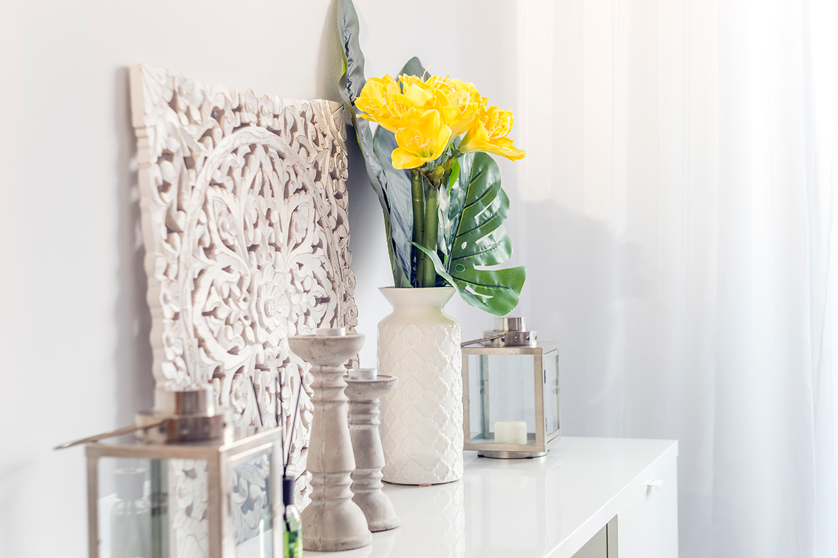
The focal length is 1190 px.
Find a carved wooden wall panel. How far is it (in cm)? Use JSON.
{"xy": [241, 236], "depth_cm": 155.0}
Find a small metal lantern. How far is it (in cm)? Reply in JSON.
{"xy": [509, 393], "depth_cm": 204.3}
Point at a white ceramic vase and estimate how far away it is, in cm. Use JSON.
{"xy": [421, 387], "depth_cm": 176.4}
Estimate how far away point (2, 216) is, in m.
1.262
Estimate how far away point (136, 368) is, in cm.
141.2
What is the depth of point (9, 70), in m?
1.272
